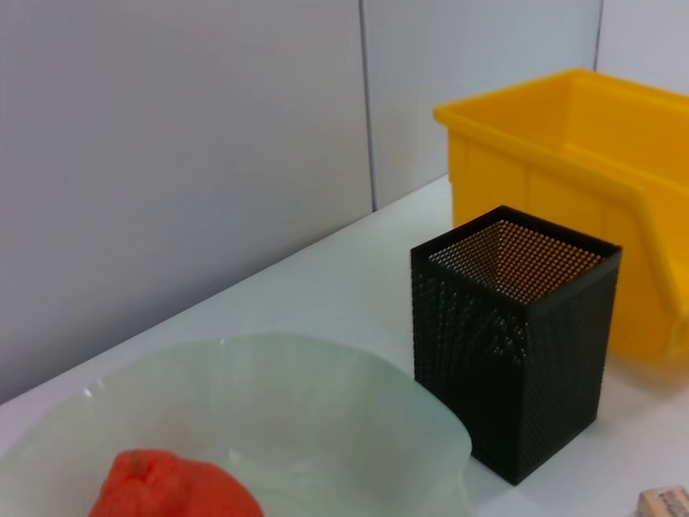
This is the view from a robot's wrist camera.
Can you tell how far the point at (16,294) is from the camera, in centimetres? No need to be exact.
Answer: roughly 41 cm
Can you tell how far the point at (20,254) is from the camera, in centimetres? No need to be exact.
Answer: roughly 40 cm
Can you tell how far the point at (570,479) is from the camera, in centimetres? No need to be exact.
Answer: roughly 33 cm
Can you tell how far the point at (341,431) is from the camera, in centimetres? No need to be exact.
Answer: roughly 34 cm
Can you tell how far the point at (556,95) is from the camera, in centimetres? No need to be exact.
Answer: roughly 51 cm
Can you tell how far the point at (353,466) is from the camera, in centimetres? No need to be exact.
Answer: roughly 33 cm
